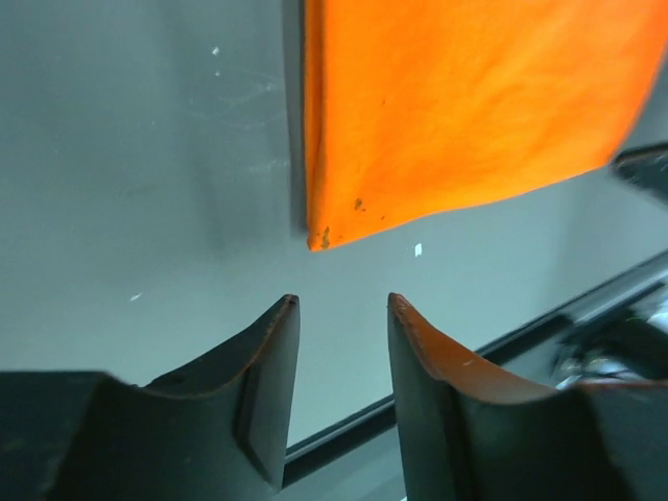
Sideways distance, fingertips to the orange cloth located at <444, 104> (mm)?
Right 42 mm
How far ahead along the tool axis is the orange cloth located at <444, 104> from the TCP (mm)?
Approx. 75 mm
